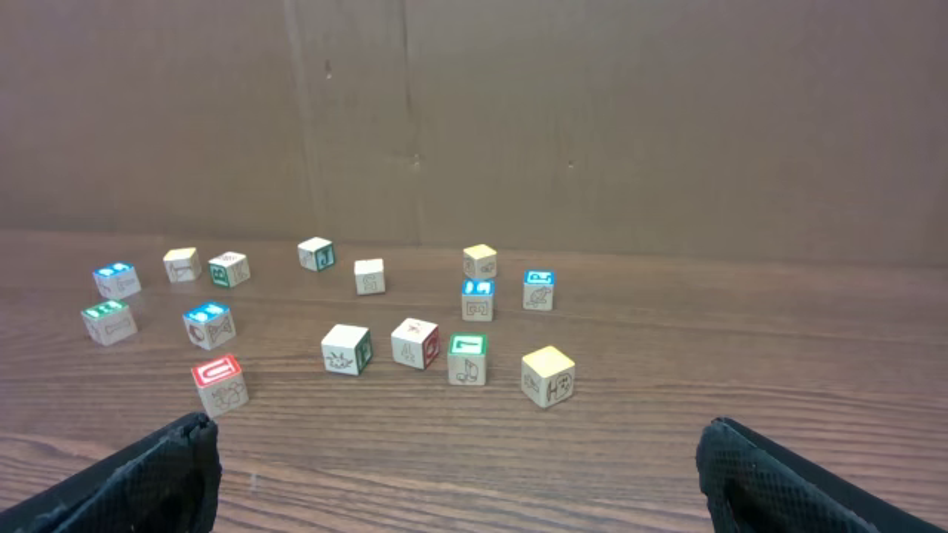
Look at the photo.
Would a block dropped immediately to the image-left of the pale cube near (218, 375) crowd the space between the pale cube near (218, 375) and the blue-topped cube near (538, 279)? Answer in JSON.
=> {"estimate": "no"}
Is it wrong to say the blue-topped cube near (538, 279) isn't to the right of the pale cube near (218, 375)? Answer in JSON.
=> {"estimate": "yes"}
